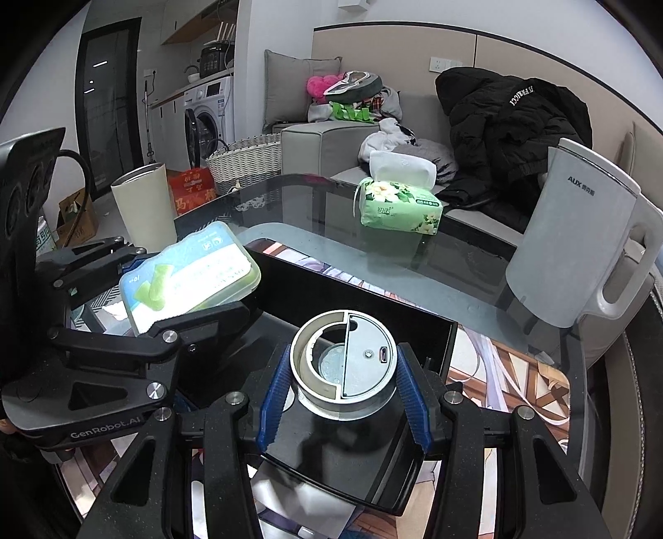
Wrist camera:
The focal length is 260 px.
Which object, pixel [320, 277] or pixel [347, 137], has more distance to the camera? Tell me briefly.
The more distant is pixel [347, 137].
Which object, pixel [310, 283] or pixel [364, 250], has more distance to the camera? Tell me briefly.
The more distant is pixel [364, 250].
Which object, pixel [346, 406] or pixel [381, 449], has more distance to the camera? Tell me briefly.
The more distant is pixel [381, 449].
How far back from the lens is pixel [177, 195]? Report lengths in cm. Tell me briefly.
Close to 114.2cm.
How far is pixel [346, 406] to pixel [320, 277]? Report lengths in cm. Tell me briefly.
It comes to 9.8cm.
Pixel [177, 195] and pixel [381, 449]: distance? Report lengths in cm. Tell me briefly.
Roughly 151.9cm.
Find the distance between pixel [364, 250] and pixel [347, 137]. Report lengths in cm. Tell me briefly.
70.8cm
